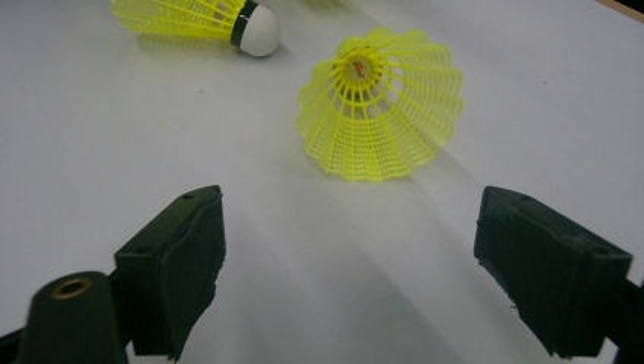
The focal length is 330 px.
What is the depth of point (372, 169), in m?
0.152
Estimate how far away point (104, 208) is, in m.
0.126
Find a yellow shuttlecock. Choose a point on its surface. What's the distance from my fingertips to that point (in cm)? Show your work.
Where the fingertips would meet: pixel (347, 201), depth ≈ 11.2 cm
Yellow shuttlecock: pixel (381, 103), depth ≈ 17.0 cm
Forward = object depth − fingertip depth = 17.0 − 11.2 = 5.8 cm
Right of the fingertips ≈ 2.2 cm
Down from the fingertips ≈ -4.7 cm
Straight-line distance = √(forward² + right² + down²) = √(5.8² + 2.2² + (-4.7)²) = 7.8 cm
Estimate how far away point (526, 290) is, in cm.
7.7
